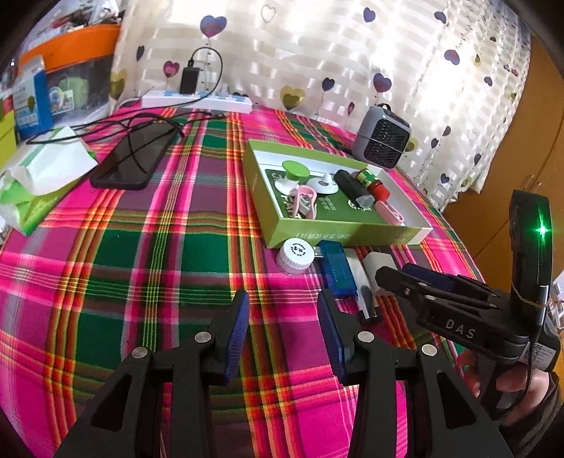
| sensor-to-power strip distance | 15.5 inches. |
| viewer distance to the green box | 7.7 inches. |
| distance from camera to the white cap | 6.6 inches. |
| lens-to-blue USB stick distance | 6.9 inches. |
| camera range to the black phone | 7.7 inches. |
